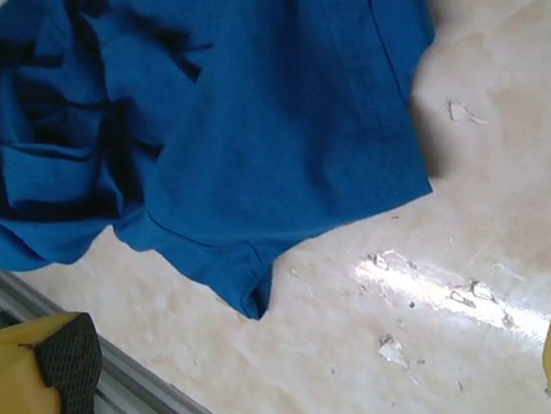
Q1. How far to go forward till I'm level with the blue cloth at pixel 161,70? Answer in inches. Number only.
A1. 7.3

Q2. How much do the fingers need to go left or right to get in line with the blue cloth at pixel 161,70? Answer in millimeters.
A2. left 82

